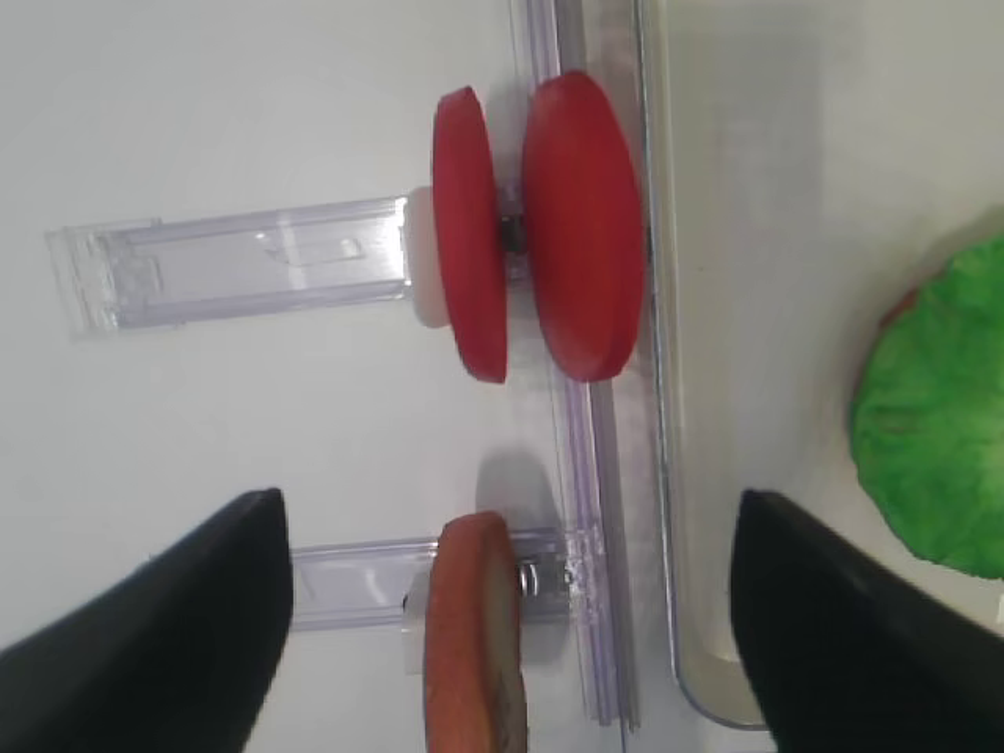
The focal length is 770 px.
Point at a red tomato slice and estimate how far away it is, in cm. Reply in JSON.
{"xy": [472, 259], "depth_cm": 18.1}
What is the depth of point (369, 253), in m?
0.27
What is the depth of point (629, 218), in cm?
17.7
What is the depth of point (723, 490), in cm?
27.8
